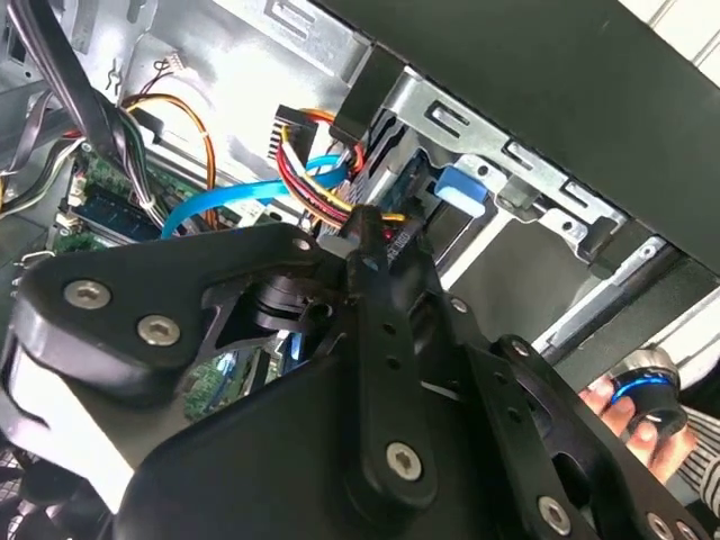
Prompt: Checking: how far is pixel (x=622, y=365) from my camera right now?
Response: about 39.1 cm

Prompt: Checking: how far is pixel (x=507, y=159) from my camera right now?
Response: about 12.4 cm

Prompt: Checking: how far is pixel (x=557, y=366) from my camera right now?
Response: about 16.0 cm

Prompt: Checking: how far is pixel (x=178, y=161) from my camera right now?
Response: about 29.5 cm

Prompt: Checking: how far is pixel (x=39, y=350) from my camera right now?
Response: about 6.4 cm

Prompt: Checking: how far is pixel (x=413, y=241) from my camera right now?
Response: about 14.8 cm

